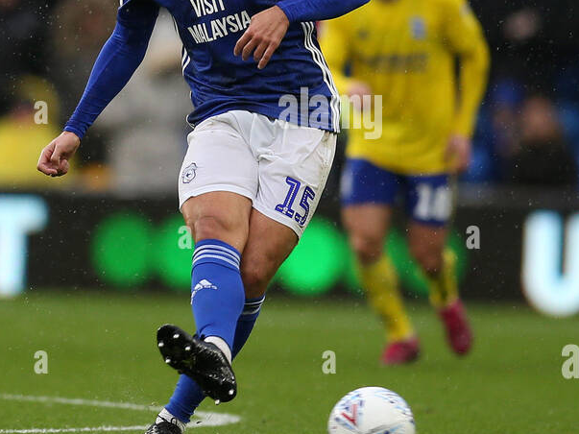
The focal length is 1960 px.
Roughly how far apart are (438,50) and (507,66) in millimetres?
4096

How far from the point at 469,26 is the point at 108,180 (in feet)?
16.7

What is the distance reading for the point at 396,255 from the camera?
14.6m

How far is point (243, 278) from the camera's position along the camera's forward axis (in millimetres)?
6741

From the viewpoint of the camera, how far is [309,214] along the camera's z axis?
6999 millimetres

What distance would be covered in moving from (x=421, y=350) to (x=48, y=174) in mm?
5217

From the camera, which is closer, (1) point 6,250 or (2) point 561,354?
(2) point 561,354

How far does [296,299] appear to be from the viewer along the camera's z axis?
14699 millimetres

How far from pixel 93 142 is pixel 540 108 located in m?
3.62

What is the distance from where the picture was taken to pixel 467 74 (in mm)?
11157

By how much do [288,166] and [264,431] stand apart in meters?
1.34

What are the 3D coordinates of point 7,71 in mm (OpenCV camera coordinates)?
(-2225, -1147, 15460)

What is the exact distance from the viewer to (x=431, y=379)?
33.0ft

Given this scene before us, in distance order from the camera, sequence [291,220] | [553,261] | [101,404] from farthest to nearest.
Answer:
[553,261] > [101,404] > [291,220]

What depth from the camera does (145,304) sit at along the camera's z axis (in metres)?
14.3

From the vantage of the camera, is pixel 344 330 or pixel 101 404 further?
pixel 344 330

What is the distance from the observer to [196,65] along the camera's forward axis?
23.2 ft

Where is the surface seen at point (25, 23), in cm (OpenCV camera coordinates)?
(-209, -153, 1550)

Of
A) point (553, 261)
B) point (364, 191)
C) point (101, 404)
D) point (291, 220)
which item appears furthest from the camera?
point (553, 261)

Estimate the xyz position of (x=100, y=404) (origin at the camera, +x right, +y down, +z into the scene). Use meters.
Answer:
(-0.82, 0.81, 8.52)

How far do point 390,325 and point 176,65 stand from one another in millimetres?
4661

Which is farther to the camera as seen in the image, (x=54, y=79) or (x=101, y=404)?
(x=54, y=79)

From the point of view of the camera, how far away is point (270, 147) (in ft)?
22.5
